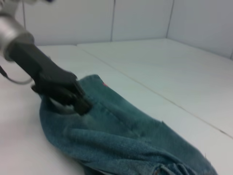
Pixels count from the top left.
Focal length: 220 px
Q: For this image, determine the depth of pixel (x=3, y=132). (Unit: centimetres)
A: 39.1
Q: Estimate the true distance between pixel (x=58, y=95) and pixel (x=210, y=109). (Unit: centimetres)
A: 37.9
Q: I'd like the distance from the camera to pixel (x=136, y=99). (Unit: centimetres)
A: 55.8
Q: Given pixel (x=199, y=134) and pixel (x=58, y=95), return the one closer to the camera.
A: pixel (x=58, y=95)
